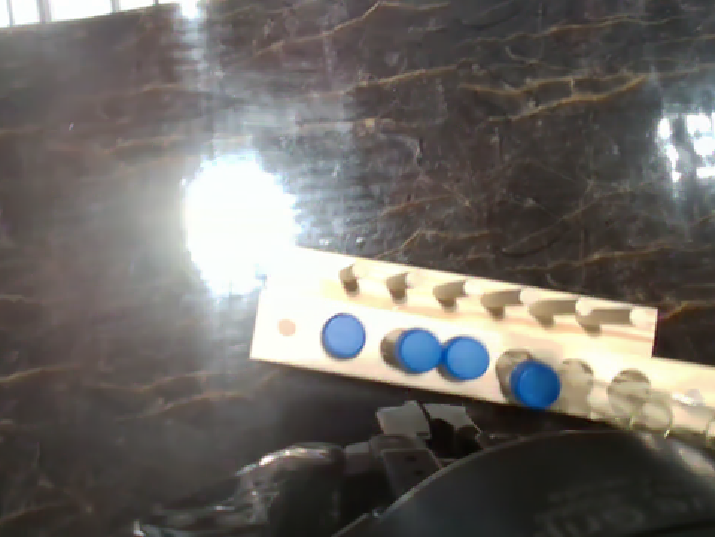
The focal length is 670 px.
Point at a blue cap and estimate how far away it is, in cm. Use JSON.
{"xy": [343, 330], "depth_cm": 30.7}
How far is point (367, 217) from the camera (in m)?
0.42
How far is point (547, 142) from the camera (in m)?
0.43
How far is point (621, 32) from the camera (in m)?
0.43
